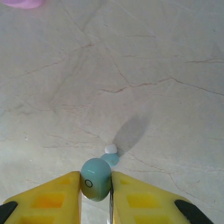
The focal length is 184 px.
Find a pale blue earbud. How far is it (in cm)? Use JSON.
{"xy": [95, 179], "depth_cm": 8.3}
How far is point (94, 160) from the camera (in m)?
0.09
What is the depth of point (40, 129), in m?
0.24
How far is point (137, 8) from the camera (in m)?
0.15
